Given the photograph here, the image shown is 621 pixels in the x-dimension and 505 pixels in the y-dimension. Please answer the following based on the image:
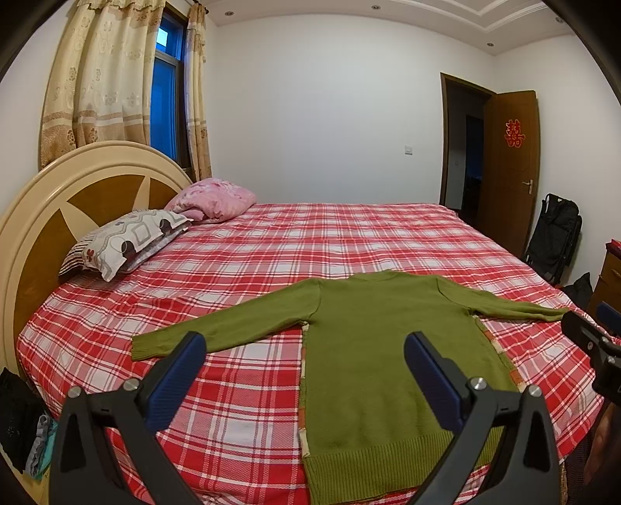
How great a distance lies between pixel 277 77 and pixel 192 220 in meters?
1.71

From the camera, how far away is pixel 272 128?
6.365ft

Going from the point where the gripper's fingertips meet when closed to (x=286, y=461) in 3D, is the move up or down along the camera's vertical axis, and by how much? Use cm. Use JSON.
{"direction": "down", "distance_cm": 22.1}

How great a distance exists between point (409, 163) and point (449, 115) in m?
2.28

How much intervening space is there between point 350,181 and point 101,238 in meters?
2.09

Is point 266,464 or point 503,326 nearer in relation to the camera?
point 266,464

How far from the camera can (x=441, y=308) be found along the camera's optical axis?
1.558ft

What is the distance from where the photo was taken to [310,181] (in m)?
2.17

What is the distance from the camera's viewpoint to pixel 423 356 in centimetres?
8.8

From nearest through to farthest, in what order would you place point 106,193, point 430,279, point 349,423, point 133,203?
point 349,423 → point 430,279 → point 106,193 → point 133,203

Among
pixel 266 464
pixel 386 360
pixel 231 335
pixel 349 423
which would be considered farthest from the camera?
pixel 231 335

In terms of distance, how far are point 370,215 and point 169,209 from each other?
112.2cm

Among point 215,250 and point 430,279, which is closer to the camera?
point 430,279

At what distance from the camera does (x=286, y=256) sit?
757mm

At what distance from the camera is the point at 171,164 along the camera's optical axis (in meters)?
1.28

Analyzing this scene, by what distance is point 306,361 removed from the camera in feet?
1.24

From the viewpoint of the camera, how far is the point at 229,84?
171.5 cm

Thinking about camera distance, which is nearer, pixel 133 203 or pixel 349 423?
pixel 349 423

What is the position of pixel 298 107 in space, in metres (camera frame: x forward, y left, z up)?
(1.861, 0.051, 1.464)

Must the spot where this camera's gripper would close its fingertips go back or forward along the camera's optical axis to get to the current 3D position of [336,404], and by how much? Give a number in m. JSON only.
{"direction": "forward", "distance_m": 0.169}

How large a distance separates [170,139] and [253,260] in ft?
4.81

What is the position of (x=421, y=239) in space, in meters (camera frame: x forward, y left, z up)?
(0.909, -0.497, 0.106)

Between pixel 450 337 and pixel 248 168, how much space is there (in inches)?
85.53

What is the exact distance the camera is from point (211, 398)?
1.002 ft

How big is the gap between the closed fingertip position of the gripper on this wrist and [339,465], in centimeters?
23.5

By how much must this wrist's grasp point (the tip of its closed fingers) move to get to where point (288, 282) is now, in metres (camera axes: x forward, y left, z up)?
(0.497, 0.041, -0.013)

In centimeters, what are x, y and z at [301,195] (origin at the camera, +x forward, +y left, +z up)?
(223.4, 1.9, 66.5)
